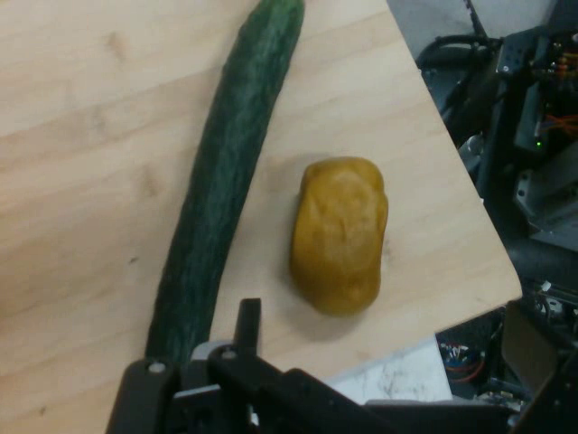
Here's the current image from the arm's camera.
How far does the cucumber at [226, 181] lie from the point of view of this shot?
About 318 millimetres from the camera.

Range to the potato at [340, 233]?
Approximately 297 millimetres.

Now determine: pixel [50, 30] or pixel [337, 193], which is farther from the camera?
Pixel [50, 30] is the more distant one.

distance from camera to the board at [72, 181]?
The board at [72, 181] sits about 348 millimetres away.

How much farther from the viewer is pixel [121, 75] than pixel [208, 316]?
The gap is 62 millimetres.

